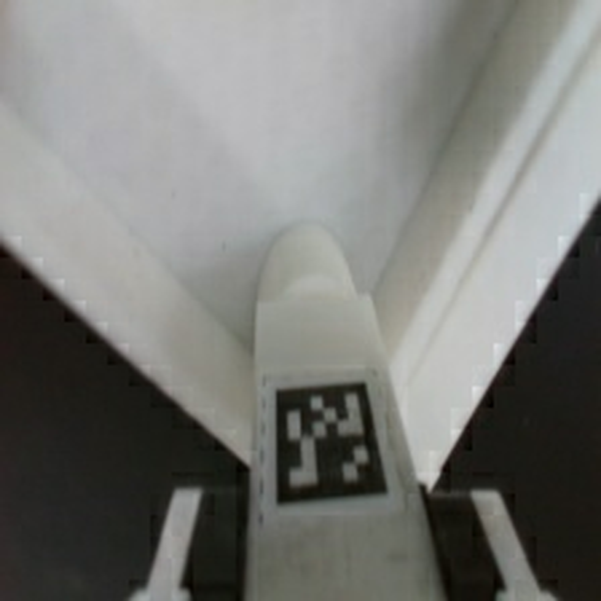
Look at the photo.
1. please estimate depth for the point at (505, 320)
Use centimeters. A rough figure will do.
12 cm
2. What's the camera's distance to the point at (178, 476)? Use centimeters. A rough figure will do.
16 cm
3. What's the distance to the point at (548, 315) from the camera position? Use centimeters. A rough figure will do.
16 cm
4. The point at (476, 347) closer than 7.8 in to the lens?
yes
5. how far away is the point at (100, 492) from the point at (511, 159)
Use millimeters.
150 mm
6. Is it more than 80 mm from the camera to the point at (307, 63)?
yes
